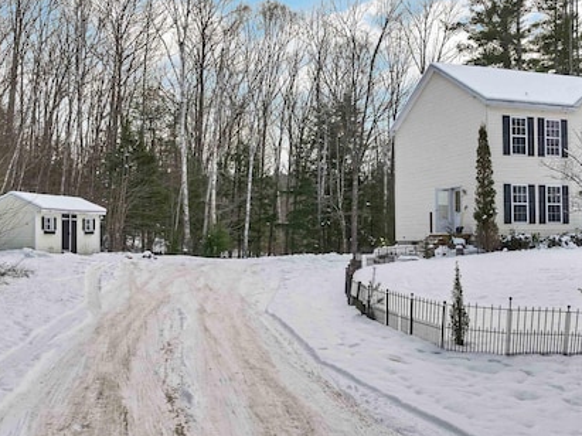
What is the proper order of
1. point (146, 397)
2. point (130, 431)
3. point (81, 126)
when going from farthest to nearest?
point (81, 126), point (146, 397), point (130, 431)

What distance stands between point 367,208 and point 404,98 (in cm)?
777

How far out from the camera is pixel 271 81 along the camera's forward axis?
33.5 meters

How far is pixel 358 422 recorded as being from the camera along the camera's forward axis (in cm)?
577

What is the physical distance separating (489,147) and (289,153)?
799 inches

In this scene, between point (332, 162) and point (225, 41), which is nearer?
point (225, 41)

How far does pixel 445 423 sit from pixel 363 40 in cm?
3052

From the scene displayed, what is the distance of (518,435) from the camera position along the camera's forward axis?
17.3 feet

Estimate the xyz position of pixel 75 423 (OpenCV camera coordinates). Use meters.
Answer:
(-2.18, 2.10, 5.62)

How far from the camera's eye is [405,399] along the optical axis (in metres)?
6.45

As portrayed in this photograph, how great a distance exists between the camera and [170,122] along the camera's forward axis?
38.2 metres

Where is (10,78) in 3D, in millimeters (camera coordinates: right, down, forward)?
(-13224, -6614, 26459)

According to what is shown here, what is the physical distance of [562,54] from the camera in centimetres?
3442

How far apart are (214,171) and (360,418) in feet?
75.6

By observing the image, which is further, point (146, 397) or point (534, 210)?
point (534, 210)

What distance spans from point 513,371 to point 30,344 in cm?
762

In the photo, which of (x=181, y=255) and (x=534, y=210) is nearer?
(x=534, y=210)

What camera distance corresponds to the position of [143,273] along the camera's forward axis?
1825cm

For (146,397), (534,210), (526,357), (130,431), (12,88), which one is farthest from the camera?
(12,88)

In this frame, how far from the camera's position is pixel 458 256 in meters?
19.7

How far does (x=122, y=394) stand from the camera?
21.5ft

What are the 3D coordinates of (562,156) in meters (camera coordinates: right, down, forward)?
(11.31, -2.57, 21.37)

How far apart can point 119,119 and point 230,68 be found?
7.04 m
